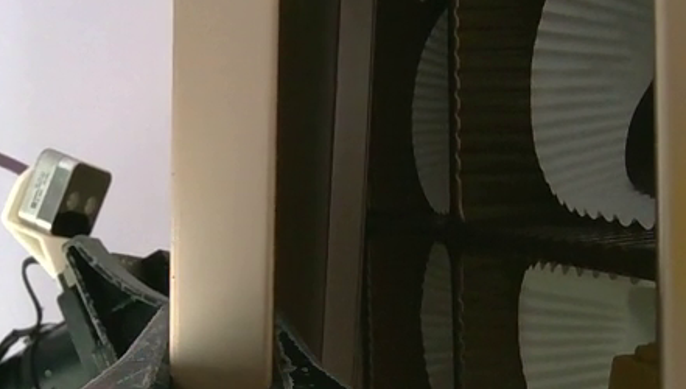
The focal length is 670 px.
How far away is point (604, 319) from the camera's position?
0.18 meters

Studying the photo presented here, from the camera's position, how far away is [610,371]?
0.18 meters

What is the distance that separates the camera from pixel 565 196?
0.628 ft

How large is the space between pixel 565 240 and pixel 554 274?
0.061 feet

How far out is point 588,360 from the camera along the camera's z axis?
189 mm

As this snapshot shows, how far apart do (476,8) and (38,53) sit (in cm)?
58.5

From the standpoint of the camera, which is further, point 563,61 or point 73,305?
point 73,305

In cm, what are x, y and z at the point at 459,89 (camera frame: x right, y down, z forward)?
(3.3, -3.0, 20.4)

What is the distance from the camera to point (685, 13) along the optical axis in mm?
103

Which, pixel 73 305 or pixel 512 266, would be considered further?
pixel 73 305

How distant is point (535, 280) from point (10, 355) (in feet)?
0.89

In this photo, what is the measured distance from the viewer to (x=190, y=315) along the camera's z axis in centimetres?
9.8

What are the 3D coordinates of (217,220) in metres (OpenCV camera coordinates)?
(-0.019, 0.004, 0.098)

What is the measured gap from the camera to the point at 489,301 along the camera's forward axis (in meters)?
0.20

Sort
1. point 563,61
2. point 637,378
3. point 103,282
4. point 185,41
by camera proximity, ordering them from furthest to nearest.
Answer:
point 103,282, point 563,61, point 637,378, point 185,41

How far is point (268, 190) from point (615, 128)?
117 millimetres

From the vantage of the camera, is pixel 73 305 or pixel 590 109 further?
pixel 73 305

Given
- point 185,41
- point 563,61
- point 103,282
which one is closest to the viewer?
point 185,41

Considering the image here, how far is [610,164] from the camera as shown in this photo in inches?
7.15

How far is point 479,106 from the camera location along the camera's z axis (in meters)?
0.20

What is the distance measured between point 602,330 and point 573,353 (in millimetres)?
11

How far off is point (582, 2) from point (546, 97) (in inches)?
1.03

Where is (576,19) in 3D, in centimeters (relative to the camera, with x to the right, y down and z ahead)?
(6.1, -4.6, 19.1)
